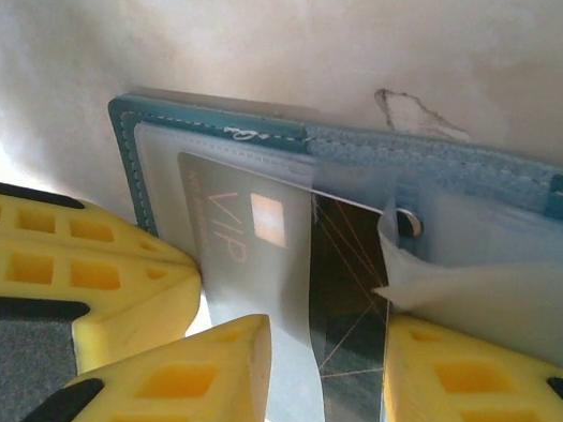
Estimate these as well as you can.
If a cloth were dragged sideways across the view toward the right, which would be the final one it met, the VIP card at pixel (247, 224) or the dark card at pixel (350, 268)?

the dark card

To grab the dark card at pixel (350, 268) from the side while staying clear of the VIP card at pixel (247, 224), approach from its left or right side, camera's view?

right

